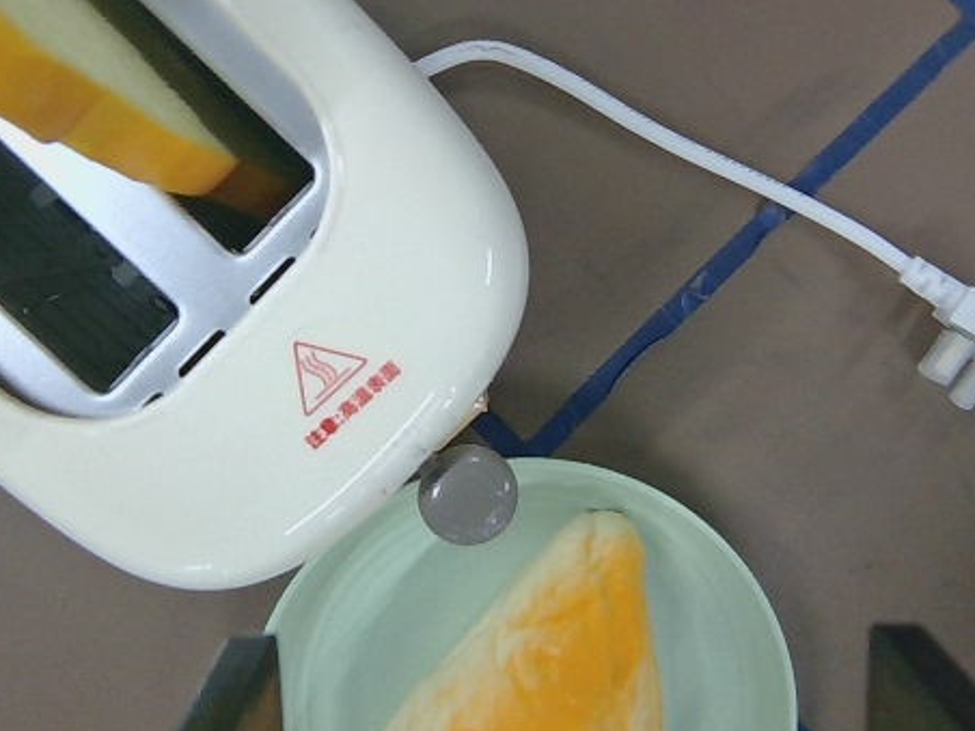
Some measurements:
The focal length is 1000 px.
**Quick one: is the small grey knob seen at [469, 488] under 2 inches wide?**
Yes.

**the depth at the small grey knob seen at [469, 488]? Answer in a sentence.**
I'd estimate 9.4 inches.

